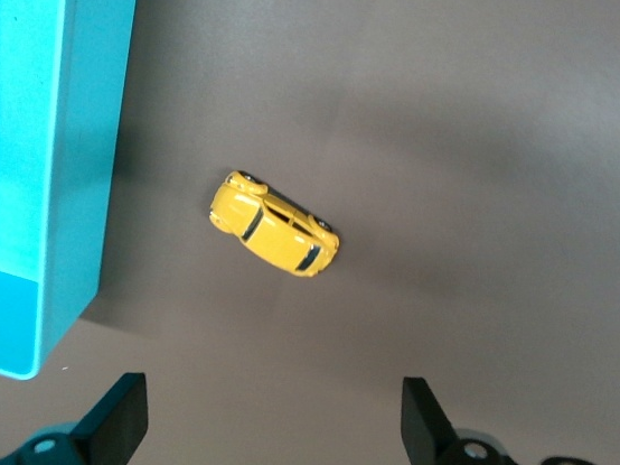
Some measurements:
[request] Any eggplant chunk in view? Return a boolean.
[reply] False
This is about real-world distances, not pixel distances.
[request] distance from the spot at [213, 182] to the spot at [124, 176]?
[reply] 7.3 centimetres
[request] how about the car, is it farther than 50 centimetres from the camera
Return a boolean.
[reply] False
